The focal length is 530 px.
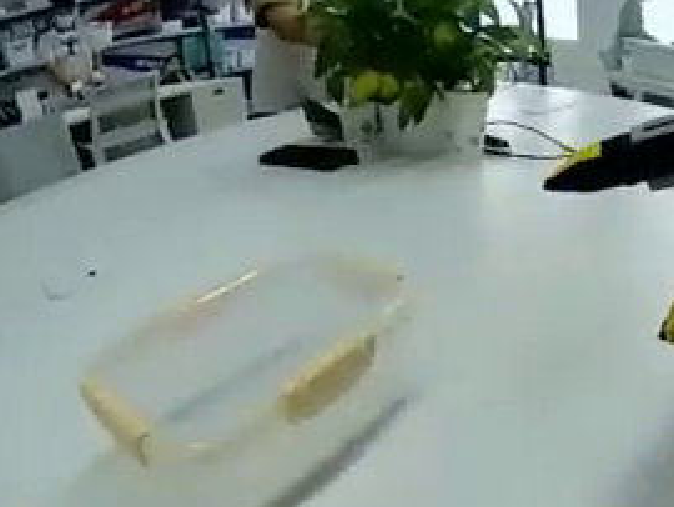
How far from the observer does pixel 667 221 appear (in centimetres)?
57.6

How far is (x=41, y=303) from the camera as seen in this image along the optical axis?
19.07 inches

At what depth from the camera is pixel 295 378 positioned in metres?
0.231

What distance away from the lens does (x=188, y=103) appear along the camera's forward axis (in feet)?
10.959

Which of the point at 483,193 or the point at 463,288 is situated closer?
the point at 463,288

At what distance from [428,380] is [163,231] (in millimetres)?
428

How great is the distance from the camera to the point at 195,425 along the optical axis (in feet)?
0.995

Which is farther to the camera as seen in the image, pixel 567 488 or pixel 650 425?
pixel 650 425

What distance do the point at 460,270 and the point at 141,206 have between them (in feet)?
1.629

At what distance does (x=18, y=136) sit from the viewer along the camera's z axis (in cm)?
99.7

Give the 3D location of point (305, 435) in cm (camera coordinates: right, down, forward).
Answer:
(-1.8, 10.4, 29.0)

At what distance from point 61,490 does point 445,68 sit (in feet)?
2.504

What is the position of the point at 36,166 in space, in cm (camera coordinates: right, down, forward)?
(-65.2, -21.4, 102.1)

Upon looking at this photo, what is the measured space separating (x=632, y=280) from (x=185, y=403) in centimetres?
39.9

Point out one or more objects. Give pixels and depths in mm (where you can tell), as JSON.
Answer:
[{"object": "clear plastic food container", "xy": [248, 365]}, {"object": "potted plant", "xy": [405, 41], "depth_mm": 774}, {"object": "dark phone", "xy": [308, 156], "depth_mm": 872}]

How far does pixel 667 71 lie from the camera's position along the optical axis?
2.626 m

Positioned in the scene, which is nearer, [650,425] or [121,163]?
[650,425]

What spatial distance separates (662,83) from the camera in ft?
8.408
